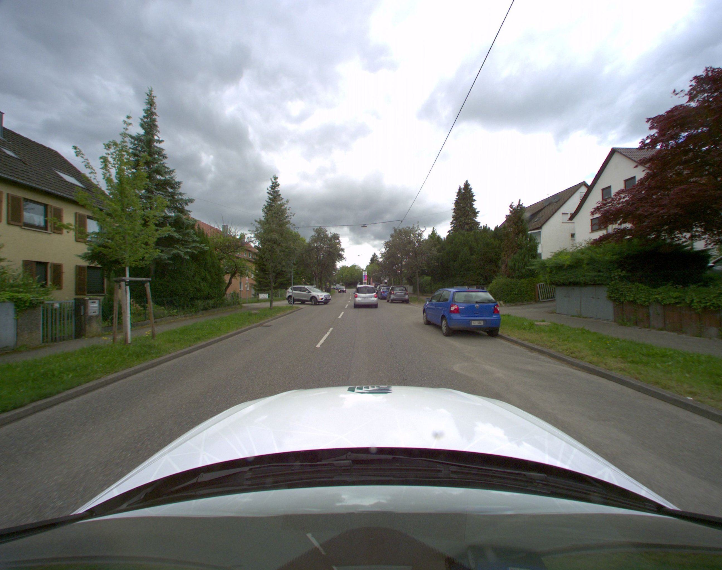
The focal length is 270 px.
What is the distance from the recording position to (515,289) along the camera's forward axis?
16384 millimetres

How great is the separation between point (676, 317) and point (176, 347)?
1337 cm

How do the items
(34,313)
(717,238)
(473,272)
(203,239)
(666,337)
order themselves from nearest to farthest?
(666,337) < (34,313) < (717,238) < (203,239) < (473,272)

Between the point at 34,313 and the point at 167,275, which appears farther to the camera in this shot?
the point at 167,275

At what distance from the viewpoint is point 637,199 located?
8.27 meters

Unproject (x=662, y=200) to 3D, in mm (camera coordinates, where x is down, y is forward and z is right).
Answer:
(-2137, 7043, 7736)

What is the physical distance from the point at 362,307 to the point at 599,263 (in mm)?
12375

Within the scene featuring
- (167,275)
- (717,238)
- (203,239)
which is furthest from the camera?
(203,239)

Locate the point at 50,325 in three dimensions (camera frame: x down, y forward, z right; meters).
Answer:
(1.18, 7.74, -9.03)

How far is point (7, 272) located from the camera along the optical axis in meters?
7.44

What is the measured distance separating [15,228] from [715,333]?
81.1 feet

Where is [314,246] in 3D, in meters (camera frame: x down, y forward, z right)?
(-5.63, 41.26, -7.88)

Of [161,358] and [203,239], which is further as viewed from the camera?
[203,239]

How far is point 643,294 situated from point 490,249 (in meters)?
14.4

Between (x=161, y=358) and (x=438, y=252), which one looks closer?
(x=161, y=358)

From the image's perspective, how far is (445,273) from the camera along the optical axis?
26.4 metres

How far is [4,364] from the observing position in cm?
493

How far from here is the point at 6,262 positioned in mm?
7313

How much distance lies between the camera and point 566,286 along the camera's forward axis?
37.1ft

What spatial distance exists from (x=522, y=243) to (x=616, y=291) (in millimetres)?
8610

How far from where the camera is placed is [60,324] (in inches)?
314

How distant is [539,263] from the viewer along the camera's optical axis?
487 inches

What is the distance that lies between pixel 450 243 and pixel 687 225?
1878 cm
